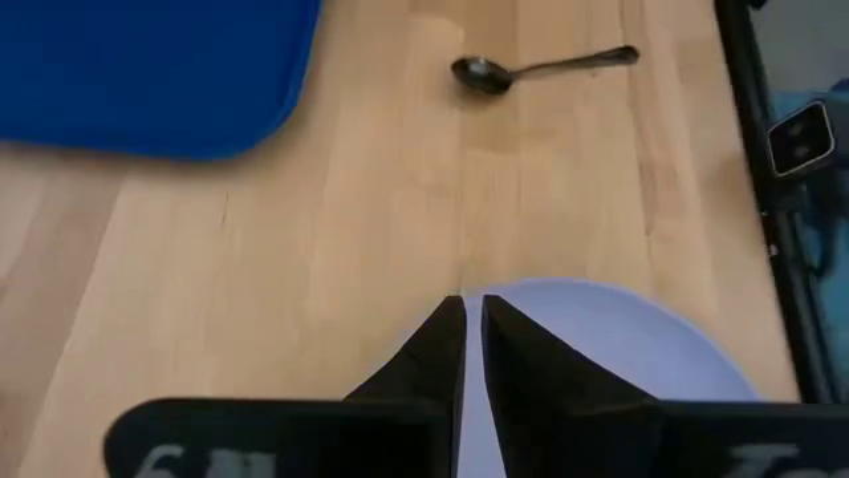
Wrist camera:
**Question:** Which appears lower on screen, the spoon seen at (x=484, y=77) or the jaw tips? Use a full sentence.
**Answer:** In the camera image, the jaw tips appear lower than the spoon seen at (x=484, y=77).

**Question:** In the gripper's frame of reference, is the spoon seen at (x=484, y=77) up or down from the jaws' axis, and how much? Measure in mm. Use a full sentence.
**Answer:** The gripper's vertical error to the spoon seen at (x=484, y=77), expressed in its own frame, is 63 mm up.

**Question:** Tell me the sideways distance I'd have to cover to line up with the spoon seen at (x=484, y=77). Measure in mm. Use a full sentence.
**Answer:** I need to move sideways to line up with the spoon seen at (x=484, y=77), and the move is 33 mm right.

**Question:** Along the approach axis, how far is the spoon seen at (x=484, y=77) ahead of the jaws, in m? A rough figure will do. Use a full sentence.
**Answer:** The along-axis distance from the fingertips to the spoon seen at (x=484, y=77) works out to 0.26 m.

